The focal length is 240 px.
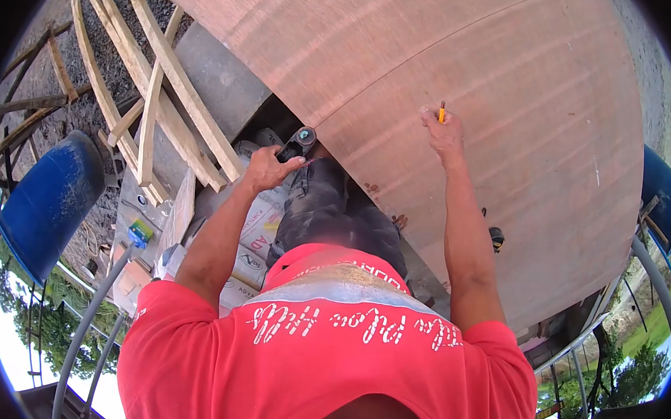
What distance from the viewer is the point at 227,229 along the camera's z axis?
0.368 metres

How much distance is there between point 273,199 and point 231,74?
0.396 m

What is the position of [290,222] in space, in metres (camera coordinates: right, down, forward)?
(-0.106, 0.031, 0.553)

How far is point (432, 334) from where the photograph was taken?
7.57 inches

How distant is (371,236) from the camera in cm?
53.3

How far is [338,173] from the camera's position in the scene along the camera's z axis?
719 mm

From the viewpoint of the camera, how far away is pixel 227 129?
614mm

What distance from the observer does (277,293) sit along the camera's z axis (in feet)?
0.752

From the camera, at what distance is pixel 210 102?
562 mm

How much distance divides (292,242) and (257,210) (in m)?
0.284

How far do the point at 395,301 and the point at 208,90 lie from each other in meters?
0.678

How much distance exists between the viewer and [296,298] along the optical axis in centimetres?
21.8

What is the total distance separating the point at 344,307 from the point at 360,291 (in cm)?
3.6

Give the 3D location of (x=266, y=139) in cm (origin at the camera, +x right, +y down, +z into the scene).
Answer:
(-27.9, -28.5, 90.9)

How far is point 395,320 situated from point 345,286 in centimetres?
6.7

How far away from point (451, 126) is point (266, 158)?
35.1cm

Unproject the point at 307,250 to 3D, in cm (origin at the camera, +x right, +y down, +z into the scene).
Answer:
(-5.5, 7.9, 45.5)

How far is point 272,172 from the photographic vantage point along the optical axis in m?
0.440
